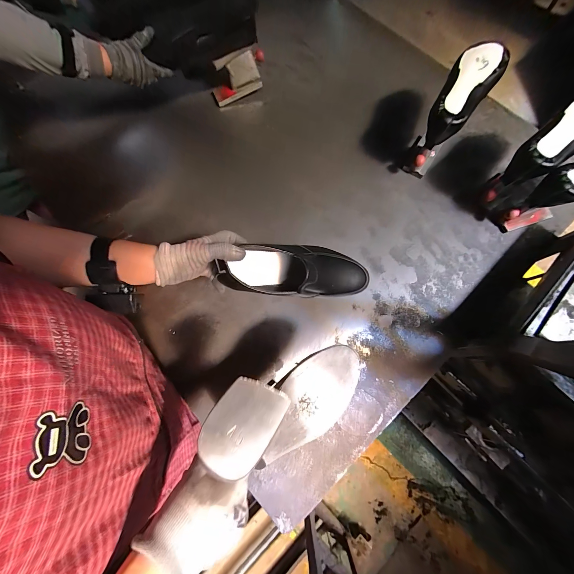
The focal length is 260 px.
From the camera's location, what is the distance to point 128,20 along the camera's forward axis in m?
0.662

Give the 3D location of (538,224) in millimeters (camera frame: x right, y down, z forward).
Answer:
(653, -162, 665)

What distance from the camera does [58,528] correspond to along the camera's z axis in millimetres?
186

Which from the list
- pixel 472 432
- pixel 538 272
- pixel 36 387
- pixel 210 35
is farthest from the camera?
pixel 472 432

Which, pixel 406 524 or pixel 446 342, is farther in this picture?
pixel 406 524

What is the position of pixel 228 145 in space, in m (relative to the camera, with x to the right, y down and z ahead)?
(-0.188, -0.457, 0.824)

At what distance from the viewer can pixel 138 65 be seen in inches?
22.48

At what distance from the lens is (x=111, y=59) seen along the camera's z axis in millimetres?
545

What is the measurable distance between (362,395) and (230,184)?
74.2 centimetres

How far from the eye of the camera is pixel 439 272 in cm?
62.5

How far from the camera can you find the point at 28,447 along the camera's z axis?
6.94 inches

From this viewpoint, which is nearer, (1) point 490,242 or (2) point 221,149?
(1) point 490,242

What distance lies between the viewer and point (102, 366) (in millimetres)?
284

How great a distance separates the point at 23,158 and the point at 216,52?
0.603 meters

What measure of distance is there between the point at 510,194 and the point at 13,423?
3.083ft

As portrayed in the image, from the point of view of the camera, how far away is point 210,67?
677mm

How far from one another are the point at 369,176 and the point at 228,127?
0.457m

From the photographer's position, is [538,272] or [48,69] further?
[538,272]

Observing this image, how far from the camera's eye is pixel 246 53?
0.653 metres

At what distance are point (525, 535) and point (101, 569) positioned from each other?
140.8 cm

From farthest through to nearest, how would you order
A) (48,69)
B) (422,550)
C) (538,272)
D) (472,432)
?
(422,550) → (472,432) → (538,272) → (48,69)

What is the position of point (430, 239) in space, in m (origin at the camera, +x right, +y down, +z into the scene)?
(0.364, -0.121, 0.648)

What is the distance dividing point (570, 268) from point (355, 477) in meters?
1.116
